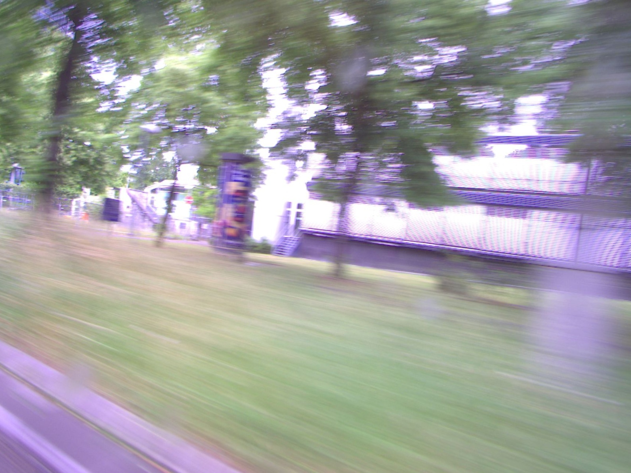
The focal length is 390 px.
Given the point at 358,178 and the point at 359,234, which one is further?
the point at 359,234

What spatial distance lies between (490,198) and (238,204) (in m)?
16.6

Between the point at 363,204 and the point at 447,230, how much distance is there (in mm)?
5977

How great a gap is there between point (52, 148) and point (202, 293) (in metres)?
3.61

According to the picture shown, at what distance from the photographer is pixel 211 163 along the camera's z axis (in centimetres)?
2073

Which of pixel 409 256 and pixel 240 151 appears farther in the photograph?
pixel 409 256

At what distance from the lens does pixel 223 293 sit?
193 inches

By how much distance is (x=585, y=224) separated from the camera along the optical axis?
11.6 ft

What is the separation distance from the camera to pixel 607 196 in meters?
3.50

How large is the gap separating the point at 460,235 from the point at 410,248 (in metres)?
3.32

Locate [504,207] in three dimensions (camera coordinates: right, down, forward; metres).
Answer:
(11.52, -1.71, 24.24)

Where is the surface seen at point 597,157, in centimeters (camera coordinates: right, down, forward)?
(249, -67, 356)

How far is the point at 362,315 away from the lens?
5942 mm

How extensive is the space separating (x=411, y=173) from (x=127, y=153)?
44.1 feet

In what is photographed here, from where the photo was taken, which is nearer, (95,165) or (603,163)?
(603,163)

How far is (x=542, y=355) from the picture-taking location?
481cm

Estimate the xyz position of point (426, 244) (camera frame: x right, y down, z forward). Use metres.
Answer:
(7.35, 0.49, 26.04)

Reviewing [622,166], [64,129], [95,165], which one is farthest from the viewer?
[95,165]

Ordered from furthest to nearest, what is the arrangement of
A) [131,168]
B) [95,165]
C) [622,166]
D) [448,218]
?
1. [95,165]
2. [448,218]
3. [131,168]
4. [622,166]

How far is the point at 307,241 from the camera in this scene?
3004 cm

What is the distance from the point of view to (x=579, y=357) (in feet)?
11.4

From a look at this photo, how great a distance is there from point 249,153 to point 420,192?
6724 mm

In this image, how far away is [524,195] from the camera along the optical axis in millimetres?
23929
